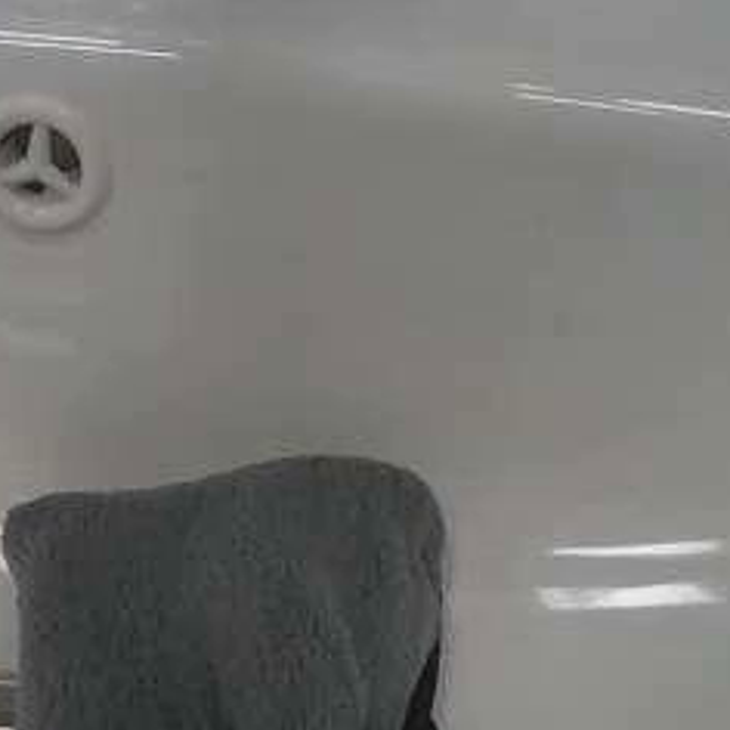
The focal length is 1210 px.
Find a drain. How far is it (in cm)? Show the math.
Position in the image: (32, 146)
Edges: (38, 97), (38, 230)
Span in the image = 230 − 97 = 133 px
Real span ≈ 2.6 cm
Depth = focal length × real span / span in the image = 1210 × 2.6 / 133 = 23.7 cm
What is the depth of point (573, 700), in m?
0.265
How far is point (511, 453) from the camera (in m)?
0.267
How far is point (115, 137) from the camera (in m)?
0.242
